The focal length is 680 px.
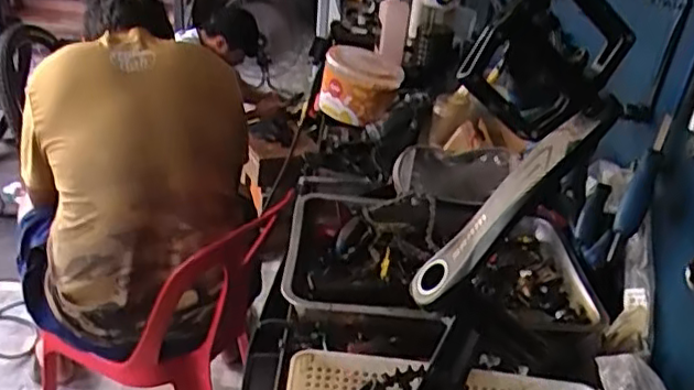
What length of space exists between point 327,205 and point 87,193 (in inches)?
20.75

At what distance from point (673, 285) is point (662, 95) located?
0.233 metres

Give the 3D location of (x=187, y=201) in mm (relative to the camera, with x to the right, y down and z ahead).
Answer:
(-313, 12, 1341)

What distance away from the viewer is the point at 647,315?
0.778 meters

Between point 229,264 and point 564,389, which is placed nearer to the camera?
point 564,389

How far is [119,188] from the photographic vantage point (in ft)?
4.113

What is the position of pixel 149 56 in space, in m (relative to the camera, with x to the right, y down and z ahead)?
(-0.406, -0.284, 1.402)

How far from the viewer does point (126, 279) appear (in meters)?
1.290

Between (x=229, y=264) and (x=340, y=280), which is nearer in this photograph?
(x=340, y=280)

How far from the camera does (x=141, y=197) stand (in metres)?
1.289

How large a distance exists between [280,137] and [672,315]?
1.705m

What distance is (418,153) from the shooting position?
1.041 metres

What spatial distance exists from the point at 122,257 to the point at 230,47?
61.04 inches

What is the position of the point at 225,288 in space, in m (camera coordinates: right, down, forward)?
(-0.242, 0.185, 1.357)

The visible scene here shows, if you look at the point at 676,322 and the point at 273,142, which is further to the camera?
the point at 273,142

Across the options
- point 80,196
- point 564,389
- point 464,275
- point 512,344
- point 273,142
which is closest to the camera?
point 464,275

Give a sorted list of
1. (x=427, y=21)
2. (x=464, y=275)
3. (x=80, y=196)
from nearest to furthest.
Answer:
1. (x=464, y=275)
2. (x=80, y=196)
3. (x=427, y=21)

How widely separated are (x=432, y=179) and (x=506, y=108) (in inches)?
22.40

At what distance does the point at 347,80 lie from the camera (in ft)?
4.762

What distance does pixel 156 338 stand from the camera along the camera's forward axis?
1.349 m

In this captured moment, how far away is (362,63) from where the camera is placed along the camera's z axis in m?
1.544

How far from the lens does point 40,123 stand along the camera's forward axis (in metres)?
1.413

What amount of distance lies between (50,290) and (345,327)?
76.1 cm
